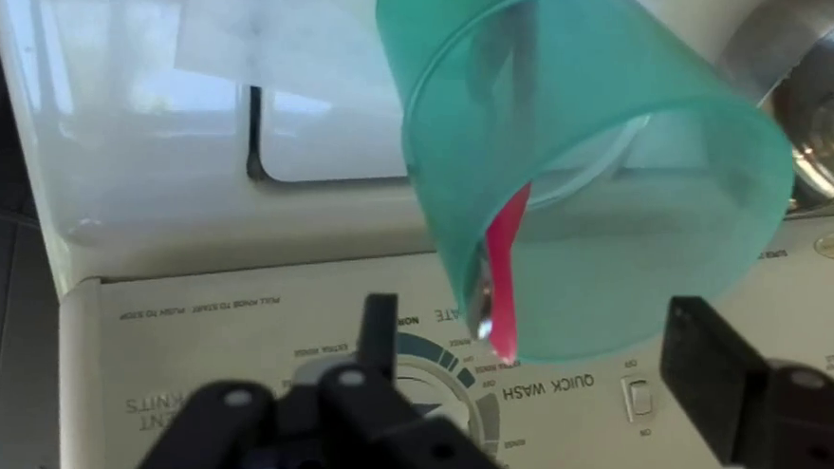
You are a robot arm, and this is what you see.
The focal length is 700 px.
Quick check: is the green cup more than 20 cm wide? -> no
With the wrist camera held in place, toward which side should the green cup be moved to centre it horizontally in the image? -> left
